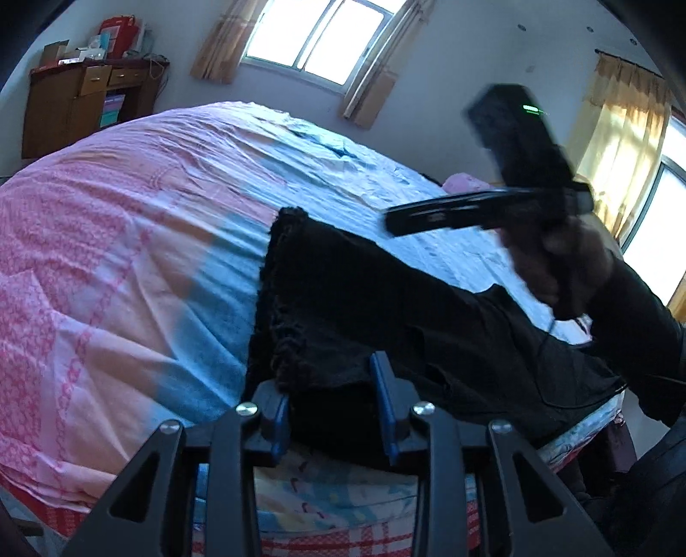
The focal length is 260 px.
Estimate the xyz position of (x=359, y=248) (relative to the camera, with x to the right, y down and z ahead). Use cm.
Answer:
(1.7, -3.2, 18.6)

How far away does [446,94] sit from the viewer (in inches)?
69.08

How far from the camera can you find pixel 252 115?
58.3 centimetres

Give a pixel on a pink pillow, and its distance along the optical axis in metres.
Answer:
(467, 182), 1.376 metres

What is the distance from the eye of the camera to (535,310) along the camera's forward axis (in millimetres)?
498

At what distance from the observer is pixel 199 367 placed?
4.74 inches

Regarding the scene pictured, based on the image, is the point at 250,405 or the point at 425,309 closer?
the point at 250,405

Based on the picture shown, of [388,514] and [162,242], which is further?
[162,242]

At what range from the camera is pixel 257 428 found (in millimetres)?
74

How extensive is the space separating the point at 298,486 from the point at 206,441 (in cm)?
6.4

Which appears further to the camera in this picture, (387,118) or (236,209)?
(387,118)

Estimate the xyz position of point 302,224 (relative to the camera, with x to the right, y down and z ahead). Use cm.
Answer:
(-2.3, -4.7, 17.6)

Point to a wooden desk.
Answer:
(86, 102)

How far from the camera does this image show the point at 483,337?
0.228m

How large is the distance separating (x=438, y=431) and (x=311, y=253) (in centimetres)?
13.4

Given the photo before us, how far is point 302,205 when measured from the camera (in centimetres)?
30.6

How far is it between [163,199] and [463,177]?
1.702 meters

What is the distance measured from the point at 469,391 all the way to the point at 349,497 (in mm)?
118

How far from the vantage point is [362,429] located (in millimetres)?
116
